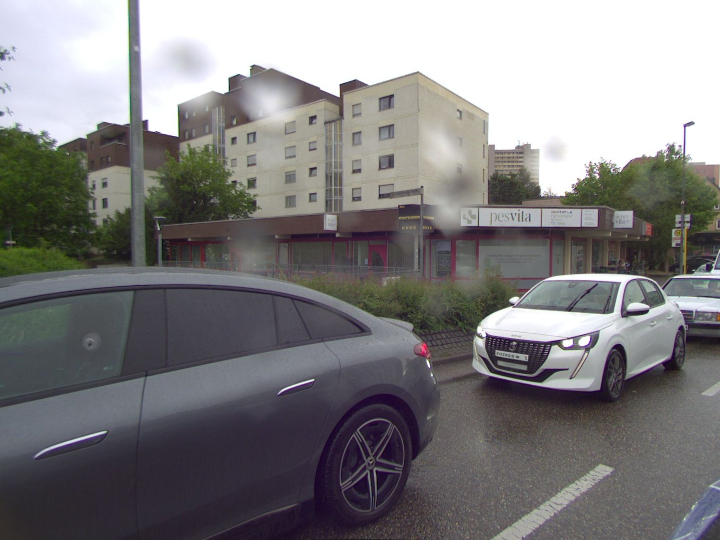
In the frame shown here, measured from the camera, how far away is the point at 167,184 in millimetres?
38827

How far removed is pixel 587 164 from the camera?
45.1 m

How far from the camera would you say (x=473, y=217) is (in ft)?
66.0

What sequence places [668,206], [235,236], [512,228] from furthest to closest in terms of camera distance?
1. [668,206]
2. [235,236]
3. [512,228]

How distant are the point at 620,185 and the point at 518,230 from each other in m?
26.0

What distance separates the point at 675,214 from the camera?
117ft

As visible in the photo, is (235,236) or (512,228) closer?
(512,228)

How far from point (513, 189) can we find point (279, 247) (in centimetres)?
4625

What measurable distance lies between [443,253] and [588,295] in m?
15.2

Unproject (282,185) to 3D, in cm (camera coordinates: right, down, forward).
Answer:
(-897, -949, 5192)

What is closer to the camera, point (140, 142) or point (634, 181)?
point (140, 142)

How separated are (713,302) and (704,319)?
24.2 inches

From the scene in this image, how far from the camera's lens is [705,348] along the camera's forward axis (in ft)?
28.2

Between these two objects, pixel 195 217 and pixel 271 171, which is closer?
pixel 195 217

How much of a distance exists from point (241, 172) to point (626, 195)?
43191 mm

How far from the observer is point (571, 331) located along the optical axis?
5.02 m

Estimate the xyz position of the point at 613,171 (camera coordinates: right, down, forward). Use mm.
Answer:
(23451, -8800, 40989)

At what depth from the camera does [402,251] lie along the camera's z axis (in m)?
23.7

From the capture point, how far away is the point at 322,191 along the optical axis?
47.9 metres

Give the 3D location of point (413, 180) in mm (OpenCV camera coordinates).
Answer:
(4884, -7855, 40527)

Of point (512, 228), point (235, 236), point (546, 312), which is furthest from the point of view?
point (235, 236)

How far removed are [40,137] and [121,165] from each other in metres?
61.2

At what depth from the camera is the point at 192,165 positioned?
3971cm
